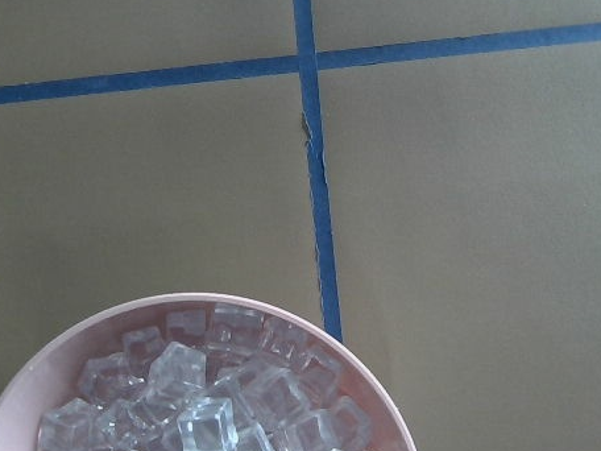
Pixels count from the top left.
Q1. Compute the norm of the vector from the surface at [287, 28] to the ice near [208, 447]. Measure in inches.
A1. 9.1 inches

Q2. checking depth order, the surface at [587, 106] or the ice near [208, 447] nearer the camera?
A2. the ice near [208, 447]

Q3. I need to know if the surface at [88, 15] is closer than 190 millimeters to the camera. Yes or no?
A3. no

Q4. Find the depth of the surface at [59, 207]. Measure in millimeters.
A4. 359 millimeters

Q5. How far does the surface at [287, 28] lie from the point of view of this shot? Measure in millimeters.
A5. 354 millimeters

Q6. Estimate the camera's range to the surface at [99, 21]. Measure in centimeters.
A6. 35.6 centimeters

